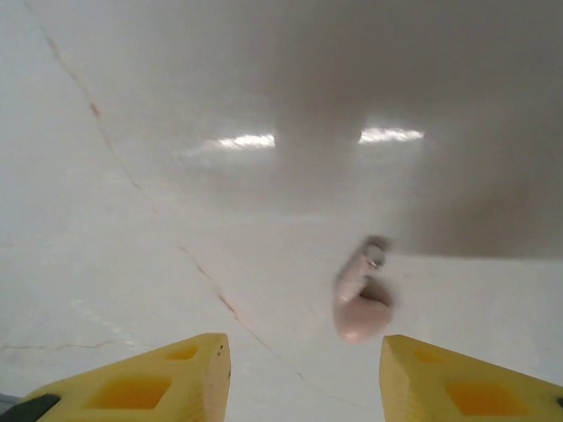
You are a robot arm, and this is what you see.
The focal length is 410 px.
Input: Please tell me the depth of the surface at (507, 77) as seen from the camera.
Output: Approximately 7 cm.
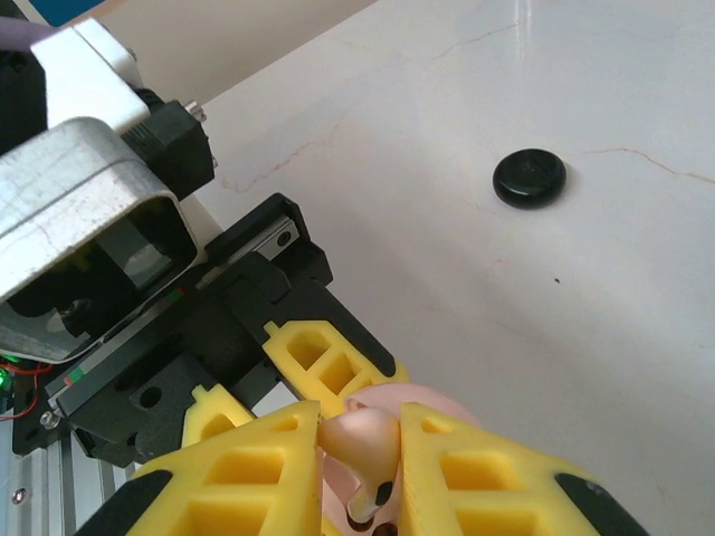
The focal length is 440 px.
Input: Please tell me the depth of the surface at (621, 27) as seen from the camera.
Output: Approximately 39 cm.
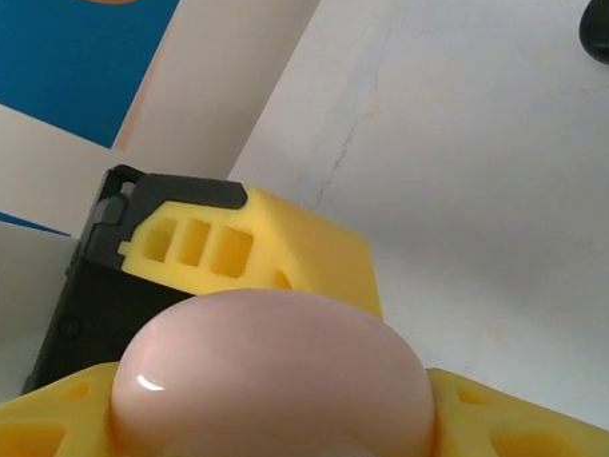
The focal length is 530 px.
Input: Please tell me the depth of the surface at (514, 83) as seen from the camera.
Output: Approximately 32 cm.
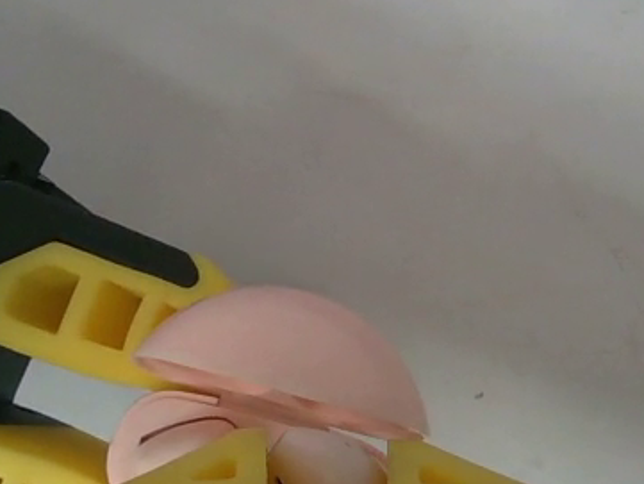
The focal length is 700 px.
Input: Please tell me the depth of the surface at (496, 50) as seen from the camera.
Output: Approximately 23 cm.
